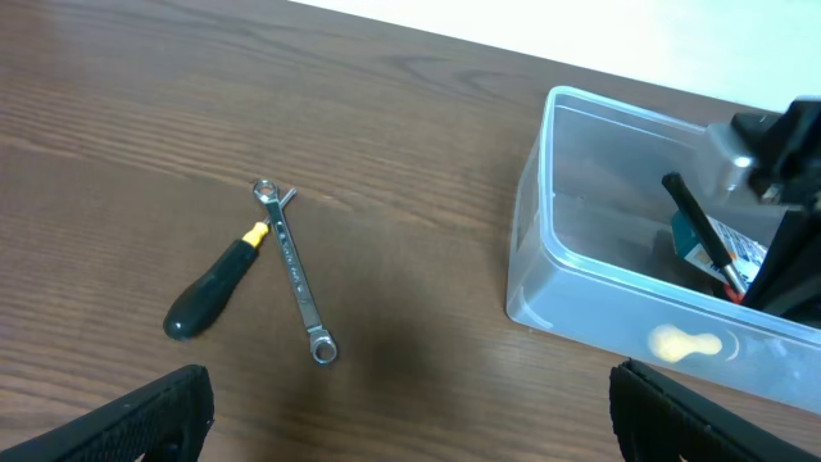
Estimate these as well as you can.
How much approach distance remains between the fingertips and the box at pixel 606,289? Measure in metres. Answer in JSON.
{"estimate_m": 0.123}
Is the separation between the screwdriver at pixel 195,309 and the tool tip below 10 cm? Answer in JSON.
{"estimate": false}
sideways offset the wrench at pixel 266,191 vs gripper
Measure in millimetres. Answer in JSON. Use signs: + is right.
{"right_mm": -123}
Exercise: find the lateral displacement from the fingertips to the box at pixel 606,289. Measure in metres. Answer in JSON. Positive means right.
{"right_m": 0.108}
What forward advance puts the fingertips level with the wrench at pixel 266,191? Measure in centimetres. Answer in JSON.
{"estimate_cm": 25.5}
